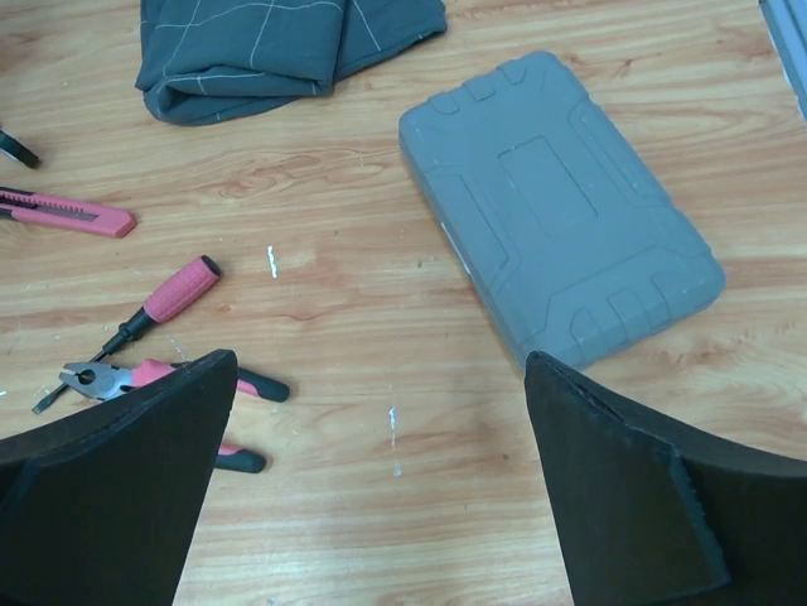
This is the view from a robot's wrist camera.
Would shoving the grey cloth at [222, 59] leftward bring it closer to the middle of the picture?

No

The grey case at [584, 261] never gets reached by a sideways scan starting at the image centre if the scan goes which way, left or right?

Left

